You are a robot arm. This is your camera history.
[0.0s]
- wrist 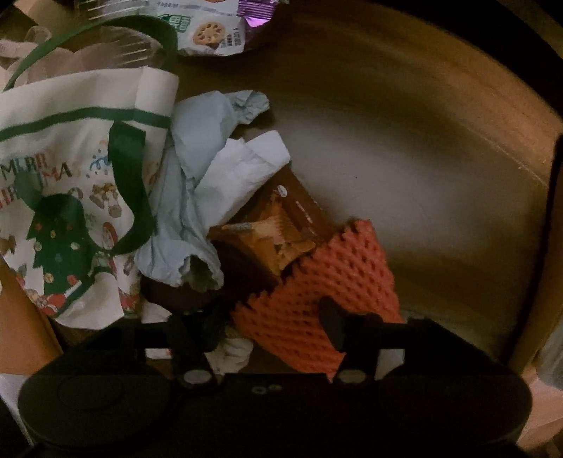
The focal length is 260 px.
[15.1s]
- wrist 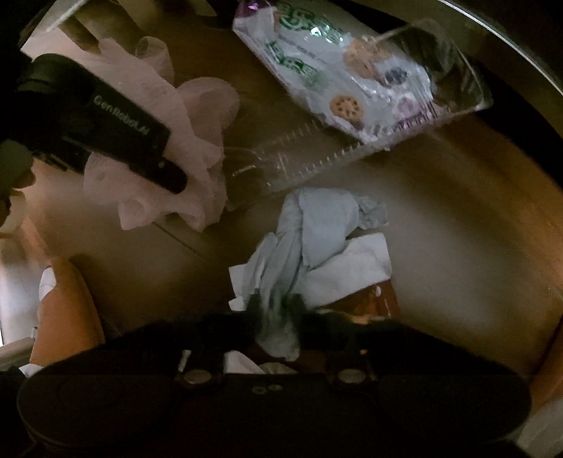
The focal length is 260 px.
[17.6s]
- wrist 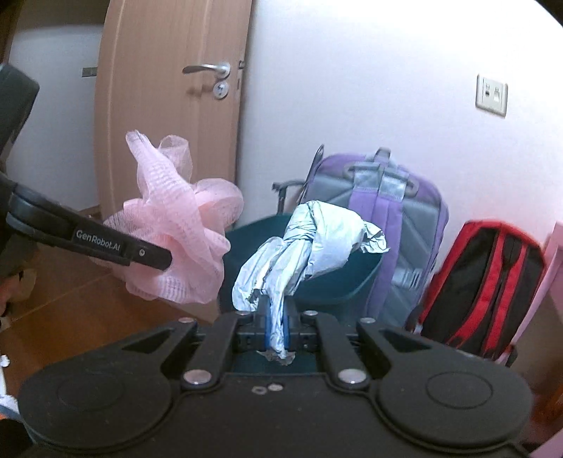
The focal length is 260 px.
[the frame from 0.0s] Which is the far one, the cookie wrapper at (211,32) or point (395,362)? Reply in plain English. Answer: My answer is point (395,362).
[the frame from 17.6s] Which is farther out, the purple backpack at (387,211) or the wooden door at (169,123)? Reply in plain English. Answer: The wooden door, by depth.
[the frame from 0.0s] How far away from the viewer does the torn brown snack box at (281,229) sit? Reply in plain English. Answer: Roughly 0.150 m from the viewpoint.
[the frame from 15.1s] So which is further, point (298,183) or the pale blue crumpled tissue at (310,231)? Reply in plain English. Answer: I think point (298,183).
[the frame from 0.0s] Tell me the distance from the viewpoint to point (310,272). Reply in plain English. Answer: Looks like 0.147 m.
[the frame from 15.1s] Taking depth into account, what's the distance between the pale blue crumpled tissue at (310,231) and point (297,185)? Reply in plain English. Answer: It comes to 0.051 m.
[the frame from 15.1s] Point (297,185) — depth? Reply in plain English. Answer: Depth: 0.202 m.
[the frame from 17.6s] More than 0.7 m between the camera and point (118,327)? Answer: Yes.
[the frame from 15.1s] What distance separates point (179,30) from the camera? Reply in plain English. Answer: Somewhere near 0.215 m.
